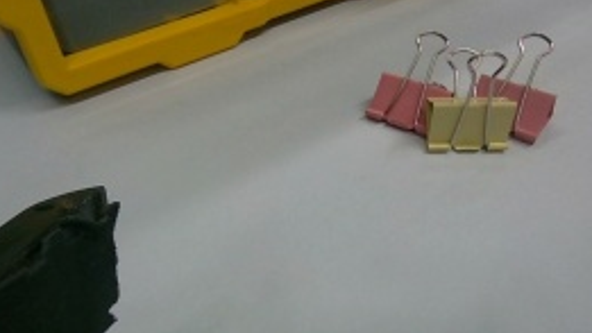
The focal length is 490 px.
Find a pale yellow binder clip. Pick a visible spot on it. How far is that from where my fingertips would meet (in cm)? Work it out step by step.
Where the fingertips would meet: pixel (352, 223), depth ≈ 11.4 cm
Pale yellow binder clip: pixel (468, 125), depth ≈ 25.2 cm
Ahead = object depth - fingertip depth = 25.2 - 11.4 = 13.8 cm
Right of the fingertips ≈ 7.1 cm
Down from the fingertips ≈ -4.1 cm
Straight-line distance = √(ahead² + right² + down²) = √(13.8² + 7.1² + (-4.1)²) = 16.1 cm
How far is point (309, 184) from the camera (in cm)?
24.4
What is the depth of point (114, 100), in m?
0.30
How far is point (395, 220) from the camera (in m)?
0.23
